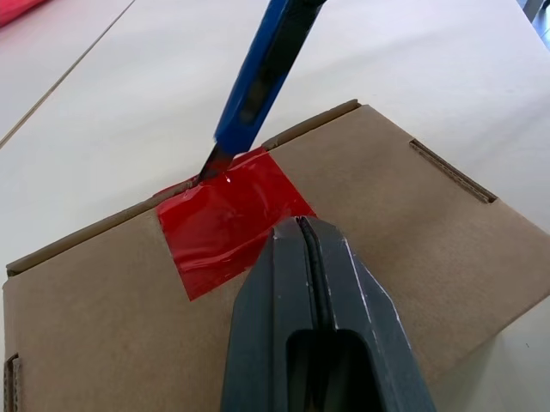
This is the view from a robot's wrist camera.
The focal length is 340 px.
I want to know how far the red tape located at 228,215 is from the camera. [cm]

11.6 cm

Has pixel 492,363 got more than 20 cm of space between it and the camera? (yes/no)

No

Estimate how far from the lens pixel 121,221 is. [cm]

12.1 cm

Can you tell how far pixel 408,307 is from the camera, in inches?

3.6 in

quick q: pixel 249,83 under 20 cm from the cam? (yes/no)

Yes

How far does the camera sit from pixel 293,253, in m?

0.072 m

